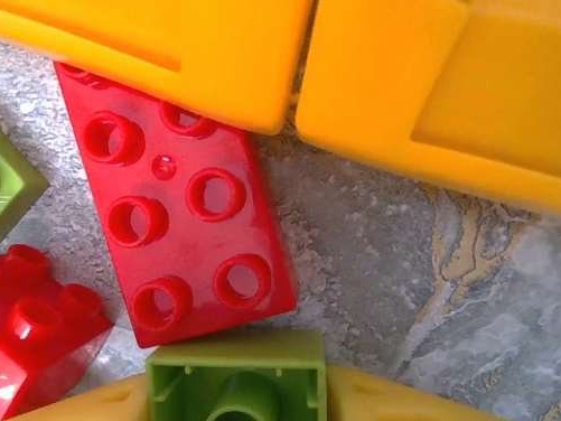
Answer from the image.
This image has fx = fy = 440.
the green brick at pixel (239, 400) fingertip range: 1.7 cm.
